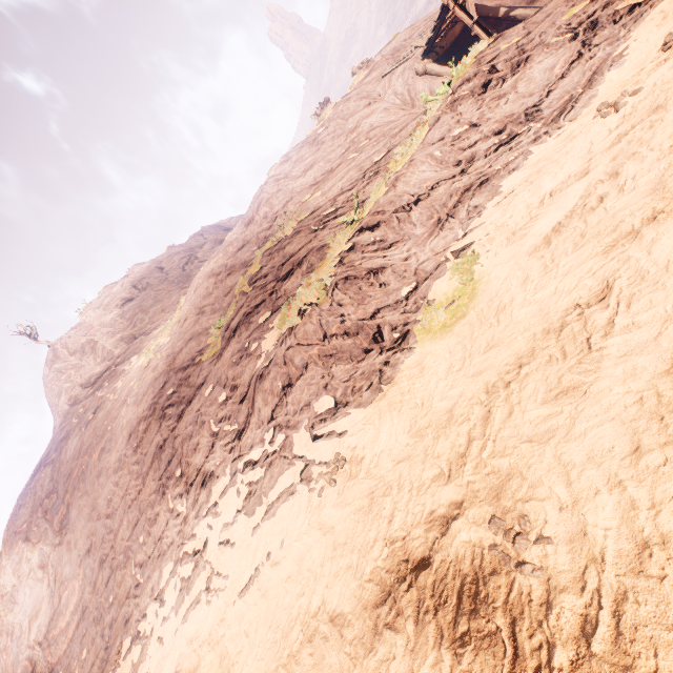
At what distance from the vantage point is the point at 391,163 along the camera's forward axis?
1052 centimetres

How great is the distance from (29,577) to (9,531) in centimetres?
534

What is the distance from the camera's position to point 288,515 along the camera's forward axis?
5.20 meters

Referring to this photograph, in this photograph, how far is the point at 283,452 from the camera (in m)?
6.34

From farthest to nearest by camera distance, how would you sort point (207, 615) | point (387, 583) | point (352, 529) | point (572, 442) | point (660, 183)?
point (207, 615)
point (352, 529)
point (660, 183)
point (387, 583)
point (572, 442)

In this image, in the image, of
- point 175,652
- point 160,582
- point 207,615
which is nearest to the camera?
point 207,615

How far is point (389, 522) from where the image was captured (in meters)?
3.41

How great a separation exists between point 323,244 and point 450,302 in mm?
5558

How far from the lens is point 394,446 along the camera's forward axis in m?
4.32

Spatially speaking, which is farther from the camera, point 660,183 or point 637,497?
point 660,183

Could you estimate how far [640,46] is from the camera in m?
5.49

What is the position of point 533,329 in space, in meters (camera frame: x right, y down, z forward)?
(1.93, -0.07, 3.30)

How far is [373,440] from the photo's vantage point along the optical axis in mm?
4785

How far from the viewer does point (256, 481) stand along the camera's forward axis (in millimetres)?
6539

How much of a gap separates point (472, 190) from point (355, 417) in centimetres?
494

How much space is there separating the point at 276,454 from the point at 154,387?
413 inches

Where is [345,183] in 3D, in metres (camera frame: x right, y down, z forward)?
(0.31, -5.37, 11.82)

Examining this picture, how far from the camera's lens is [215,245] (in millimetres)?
40281

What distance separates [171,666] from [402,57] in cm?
2235

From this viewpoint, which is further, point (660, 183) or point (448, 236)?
point (448, 236)

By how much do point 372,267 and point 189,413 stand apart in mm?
7939

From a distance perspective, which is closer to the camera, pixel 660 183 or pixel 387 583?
pixel 387 583

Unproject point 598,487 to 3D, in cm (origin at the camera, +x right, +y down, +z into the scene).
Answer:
(140, 81, 180)
